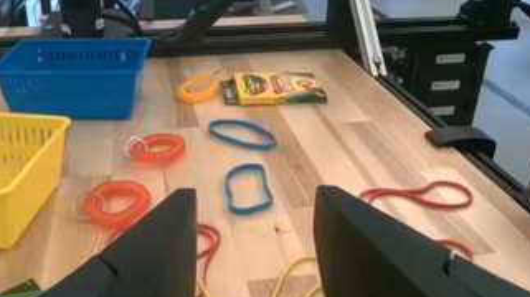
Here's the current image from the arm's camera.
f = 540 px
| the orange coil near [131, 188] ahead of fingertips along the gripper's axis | 11.5 inches |
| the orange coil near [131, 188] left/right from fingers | 3.0 inches left |
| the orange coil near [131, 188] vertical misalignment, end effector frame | 5.8 inches down |
